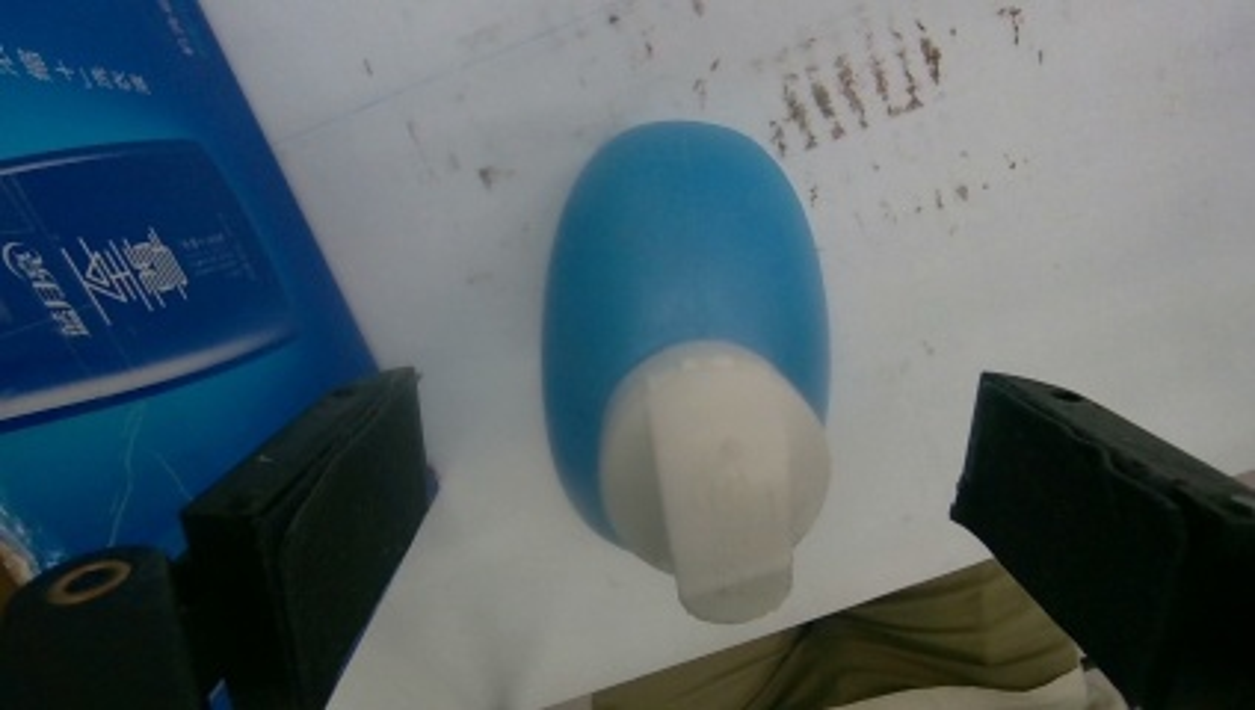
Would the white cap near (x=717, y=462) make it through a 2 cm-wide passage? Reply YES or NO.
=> NO
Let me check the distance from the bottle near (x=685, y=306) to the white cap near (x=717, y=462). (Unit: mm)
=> around 29 mm
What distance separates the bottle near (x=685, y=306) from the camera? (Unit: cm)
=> around 10.1 cm
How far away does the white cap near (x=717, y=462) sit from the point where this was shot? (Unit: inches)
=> around 3.3 in
